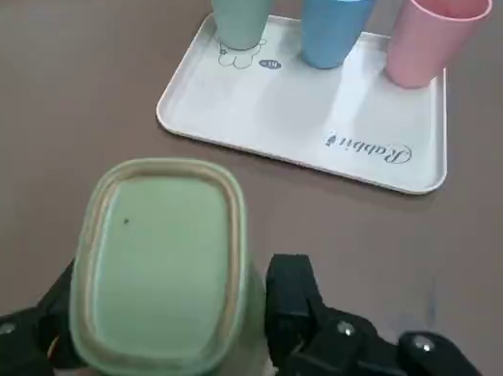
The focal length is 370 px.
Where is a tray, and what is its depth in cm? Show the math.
Position in the image: (291, 111)
Endpoints: (182, 59), (446, 127)
Size in the image = √((446 − 182)² + (127 − 59)²) = 273 px
Real size ≈ 31.0 cm
Depth = focal length × real size ÷ size in the image = 370 × 31.0 ÷ 273 = 42.0 cm
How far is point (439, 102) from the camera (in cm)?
41.8
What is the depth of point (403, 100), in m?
0.425
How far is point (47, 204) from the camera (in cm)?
36.8
